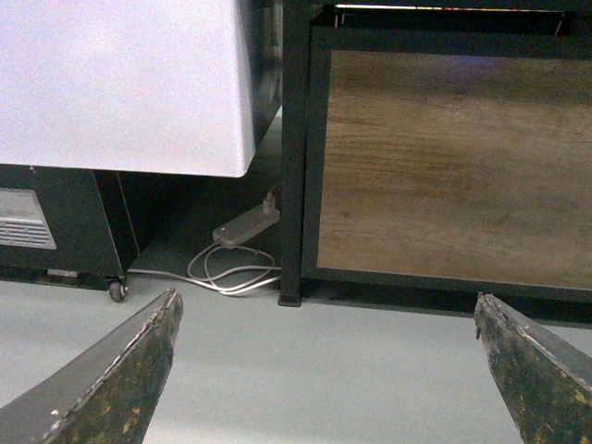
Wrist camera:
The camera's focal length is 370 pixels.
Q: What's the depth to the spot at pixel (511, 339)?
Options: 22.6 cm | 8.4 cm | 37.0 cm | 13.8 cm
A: 8.4 cm
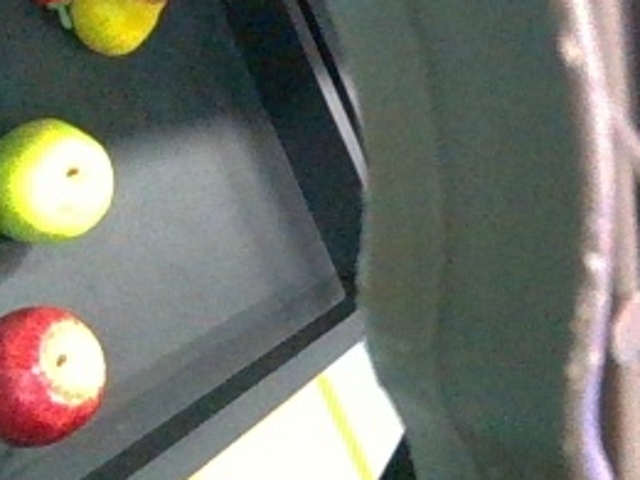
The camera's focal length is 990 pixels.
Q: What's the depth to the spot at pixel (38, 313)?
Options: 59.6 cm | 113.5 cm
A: 59.6 cm
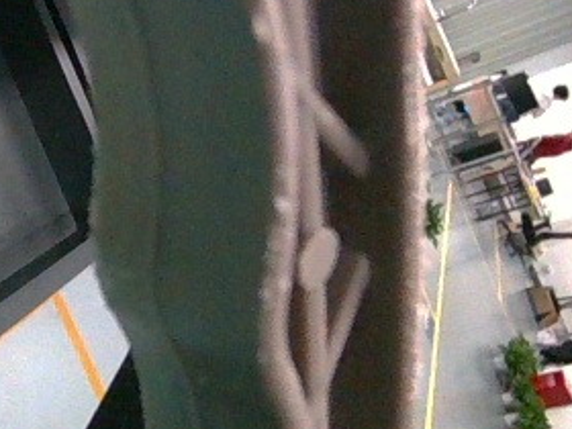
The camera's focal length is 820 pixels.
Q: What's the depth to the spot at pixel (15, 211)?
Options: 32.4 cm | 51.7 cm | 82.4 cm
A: 82.4 cm
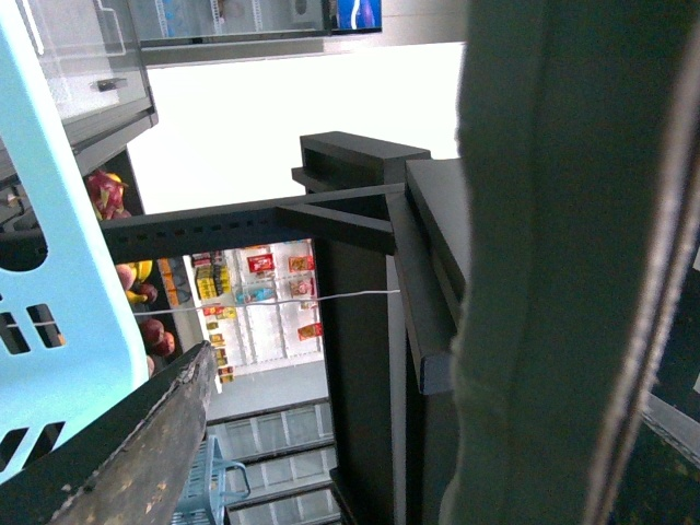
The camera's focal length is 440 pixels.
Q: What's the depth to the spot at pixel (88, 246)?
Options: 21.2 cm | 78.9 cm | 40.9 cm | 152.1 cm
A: 21.2 cm
